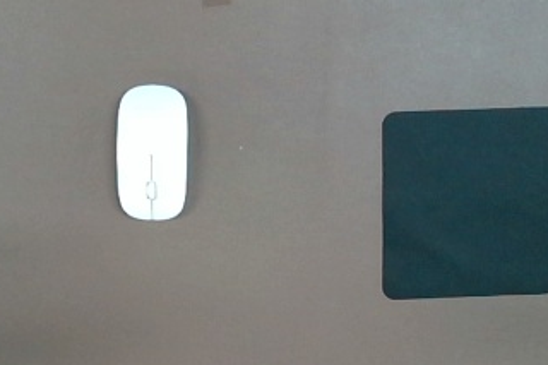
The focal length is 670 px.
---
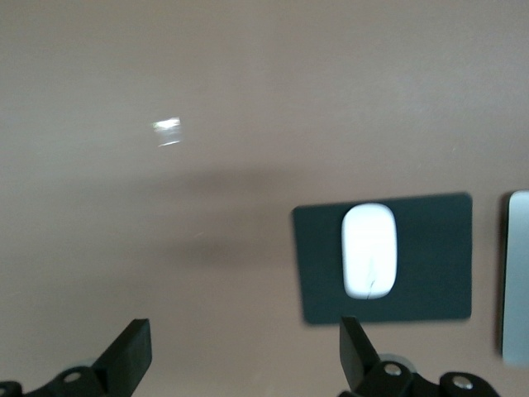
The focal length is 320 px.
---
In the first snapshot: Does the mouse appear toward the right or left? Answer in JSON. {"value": "left"}
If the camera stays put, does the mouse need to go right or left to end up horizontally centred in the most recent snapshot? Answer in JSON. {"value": "left"}
